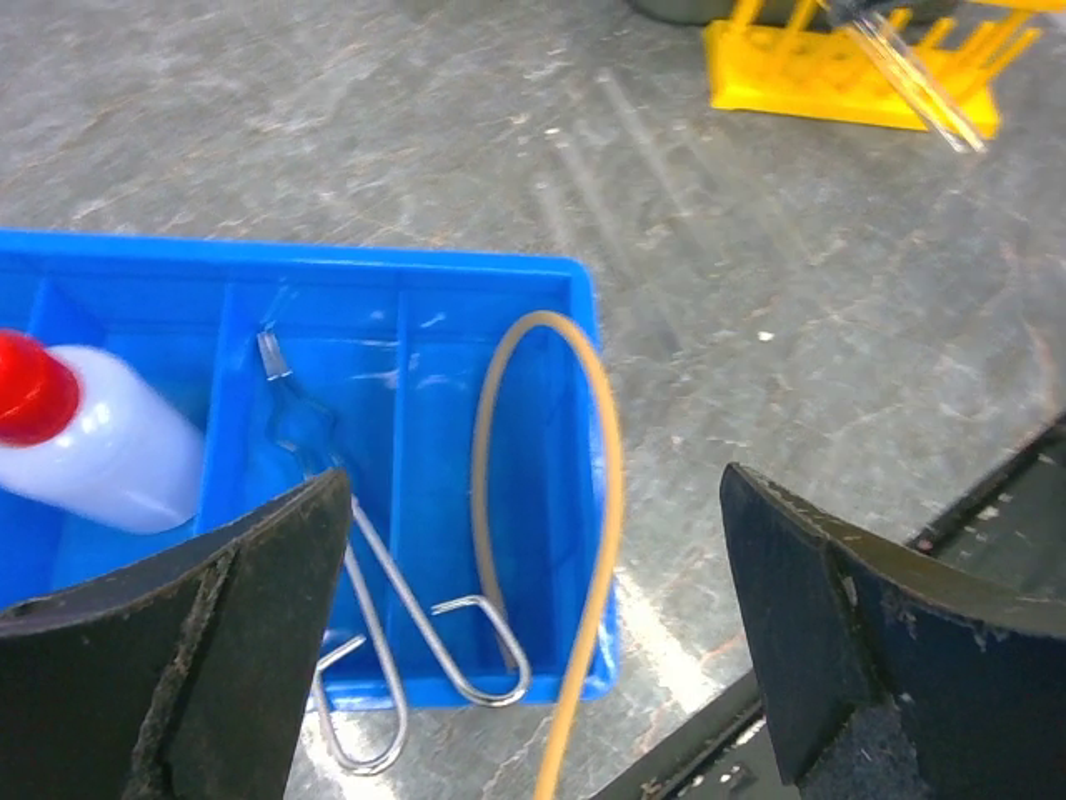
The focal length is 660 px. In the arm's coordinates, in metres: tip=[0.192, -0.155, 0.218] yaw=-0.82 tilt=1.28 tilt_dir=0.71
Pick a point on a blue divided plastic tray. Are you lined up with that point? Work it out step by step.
Blue divided plastic tray: pixel (353, 350)
Where the gripper would land if lowered straight down: (485, 587)
Error right in the picture ≈ -0.079 m
Error up in the picture ≈ 0.130 m
Picture right, in the arm's axes = (cos(yaw), sin(yaw)) = (cos(-0.82), sin(-0.82)) = (0.682, -0.731)
Picture up, in the arm's axes = (-sin(yaw), cos(yaw)) = (0.731, 0.682)
Move = error right × picture right + error up × picture up = -0.079 × (0.682, -0.731) + 0.130 × (0.731, 0.682) = (0.041, 0.146) m
Target = tip + move = (0.192, -0.155) + (0.041, 0.146) = (0.233, -0.009) m
Length of the move = √(0.041² + 0.146²) = 0.152 m
Lined up (within 0.02 m)? 0.152 ≥ 0.02, so no
